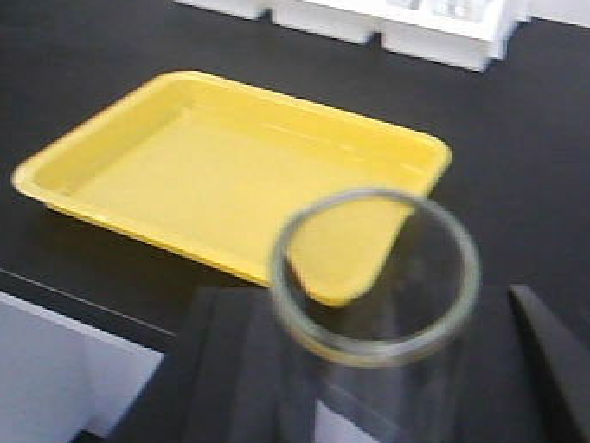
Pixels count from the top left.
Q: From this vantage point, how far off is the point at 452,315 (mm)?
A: 95 mm
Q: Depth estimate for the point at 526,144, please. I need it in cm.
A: 87.6 cm
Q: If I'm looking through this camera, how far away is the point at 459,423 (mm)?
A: 96 mm
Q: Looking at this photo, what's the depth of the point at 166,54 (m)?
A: 1.035 m
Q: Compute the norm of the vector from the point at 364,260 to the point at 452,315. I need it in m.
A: 0.017 m
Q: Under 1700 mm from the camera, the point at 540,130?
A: yes
